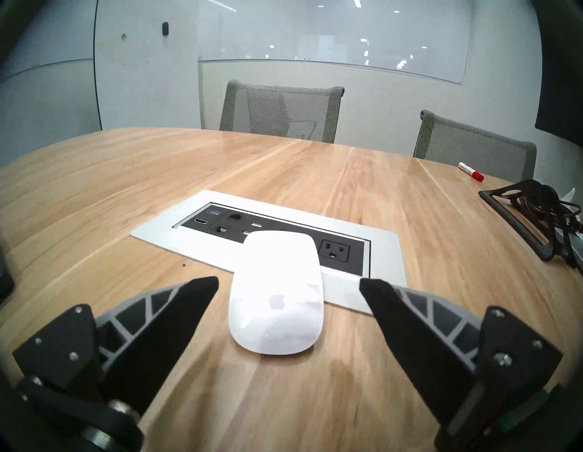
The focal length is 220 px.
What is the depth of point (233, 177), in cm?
35.1
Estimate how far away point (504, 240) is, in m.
0.244
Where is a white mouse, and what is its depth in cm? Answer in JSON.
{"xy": [276, 303], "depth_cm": 12.6}
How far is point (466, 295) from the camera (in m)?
0.160
